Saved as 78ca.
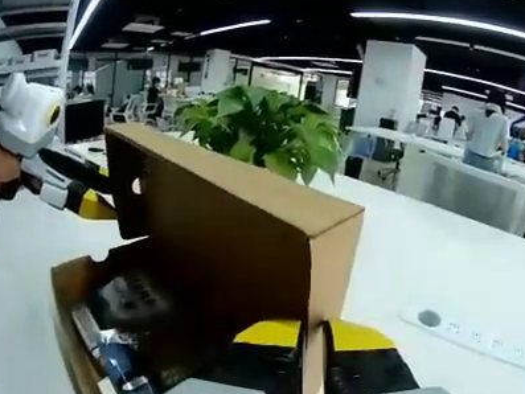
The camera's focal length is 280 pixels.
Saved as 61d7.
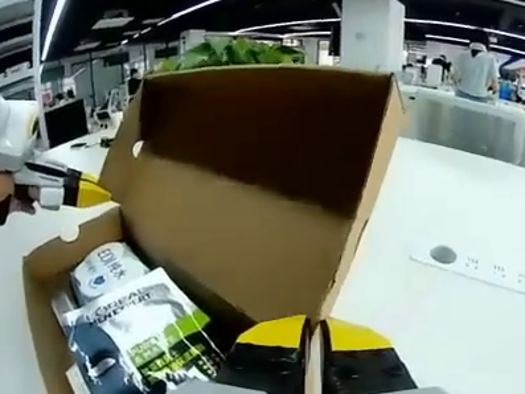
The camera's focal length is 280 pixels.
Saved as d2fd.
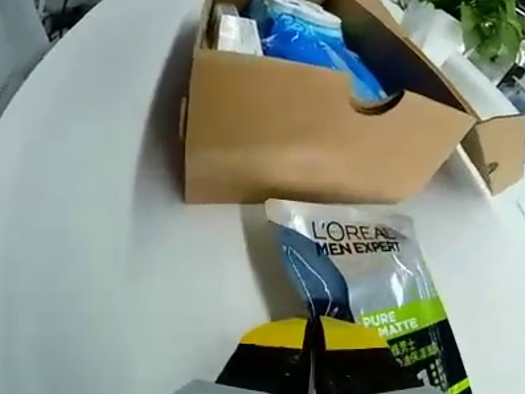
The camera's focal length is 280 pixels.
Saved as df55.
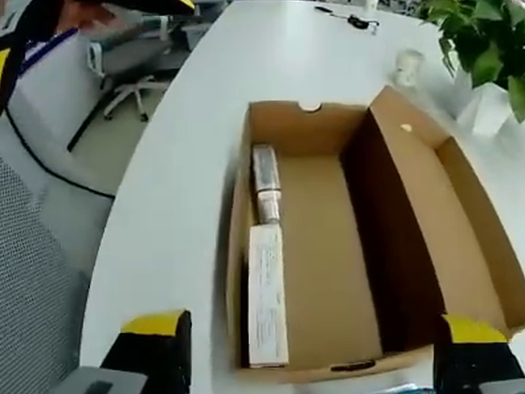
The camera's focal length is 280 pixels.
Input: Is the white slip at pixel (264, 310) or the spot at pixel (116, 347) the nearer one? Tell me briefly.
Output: the spot at pixel (116, 347)
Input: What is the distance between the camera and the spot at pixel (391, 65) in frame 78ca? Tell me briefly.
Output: Roughly 463 cm from the viewpoint.
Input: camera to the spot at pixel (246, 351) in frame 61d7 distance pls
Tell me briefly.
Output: About 8 cm from the camera.
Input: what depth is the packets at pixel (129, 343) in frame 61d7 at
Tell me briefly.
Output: 17 cm from the camera.
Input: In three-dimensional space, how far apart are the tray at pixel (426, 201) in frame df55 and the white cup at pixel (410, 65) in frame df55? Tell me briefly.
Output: Close to 45 cm.
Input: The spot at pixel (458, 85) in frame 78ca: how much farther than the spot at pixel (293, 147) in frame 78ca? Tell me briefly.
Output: Around 407 cm deeper.
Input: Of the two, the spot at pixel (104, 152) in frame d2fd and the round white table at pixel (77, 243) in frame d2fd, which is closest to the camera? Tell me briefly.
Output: the round white table at pixel (77, 243) in frame d2fd
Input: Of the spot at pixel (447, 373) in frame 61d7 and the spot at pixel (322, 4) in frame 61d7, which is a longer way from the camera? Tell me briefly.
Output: The farther one is the spot at pixel (322, 4) in frame 61d7.
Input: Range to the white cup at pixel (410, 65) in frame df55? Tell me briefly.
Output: Approximately 52 cm.
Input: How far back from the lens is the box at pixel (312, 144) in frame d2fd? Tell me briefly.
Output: Depth: 13 cm.
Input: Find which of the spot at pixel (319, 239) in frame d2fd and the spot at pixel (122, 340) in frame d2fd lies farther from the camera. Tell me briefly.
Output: That's the spot at pixel (319, 239) in frame d2fd.
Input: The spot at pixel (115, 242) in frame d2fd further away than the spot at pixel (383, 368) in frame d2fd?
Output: yes
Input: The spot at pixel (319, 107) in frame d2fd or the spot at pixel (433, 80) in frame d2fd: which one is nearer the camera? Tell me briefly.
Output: The spot at pixel (319, 107) in frame d2fd.
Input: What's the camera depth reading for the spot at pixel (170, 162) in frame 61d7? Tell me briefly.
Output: Roughly 27 cm from the viewpoint.
